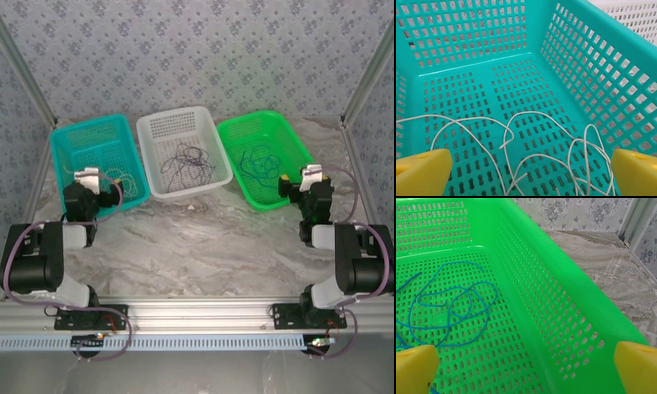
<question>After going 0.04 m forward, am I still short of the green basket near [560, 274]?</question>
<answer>yes</answer>
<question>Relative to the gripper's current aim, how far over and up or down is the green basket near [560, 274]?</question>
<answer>0.031 m to the right / 0.012 m up</answer>
